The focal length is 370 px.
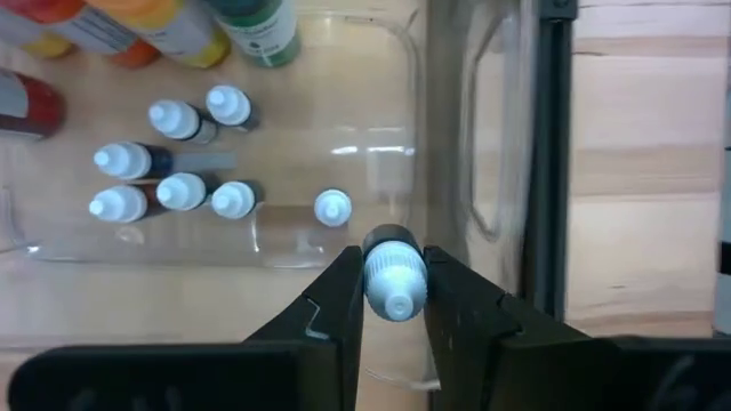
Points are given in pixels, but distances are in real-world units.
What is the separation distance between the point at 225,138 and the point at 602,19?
235mm

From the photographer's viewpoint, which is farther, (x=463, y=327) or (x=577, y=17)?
(x=577, y=17)

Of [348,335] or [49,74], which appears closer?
[348,335]

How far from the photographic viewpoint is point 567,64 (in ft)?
0.687

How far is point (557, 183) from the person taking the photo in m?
0.216

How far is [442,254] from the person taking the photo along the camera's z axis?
102mm

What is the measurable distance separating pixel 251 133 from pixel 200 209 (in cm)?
5.3

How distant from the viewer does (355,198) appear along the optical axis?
219mm

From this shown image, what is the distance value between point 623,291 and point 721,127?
0.122 m

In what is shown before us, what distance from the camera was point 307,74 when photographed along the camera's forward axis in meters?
0.212

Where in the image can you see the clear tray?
[402,69]

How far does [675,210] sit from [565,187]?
8.7cm

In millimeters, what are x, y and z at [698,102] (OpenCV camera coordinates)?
(211, -65, 231)

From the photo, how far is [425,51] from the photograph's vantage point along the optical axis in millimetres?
215

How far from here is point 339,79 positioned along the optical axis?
21.3cm

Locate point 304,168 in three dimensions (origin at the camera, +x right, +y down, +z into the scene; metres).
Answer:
(-0.034, -0.021, 0.215)

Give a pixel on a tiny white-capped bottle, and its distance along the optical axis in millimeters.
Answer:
(395, 280), 90 millimeters

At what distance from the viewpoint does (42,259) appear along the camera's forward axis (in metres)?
0.207
